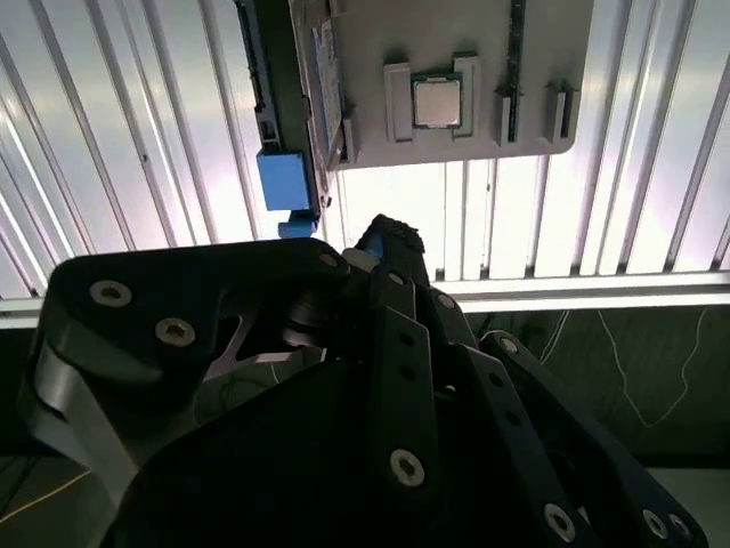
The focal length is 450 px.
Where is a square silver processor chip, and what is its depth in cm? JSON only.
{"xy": [437, 96], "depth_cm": 31.6}
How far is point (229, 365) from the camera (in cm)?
9.6
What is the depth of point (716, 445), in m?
1.738
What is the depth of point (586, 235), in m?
0.387
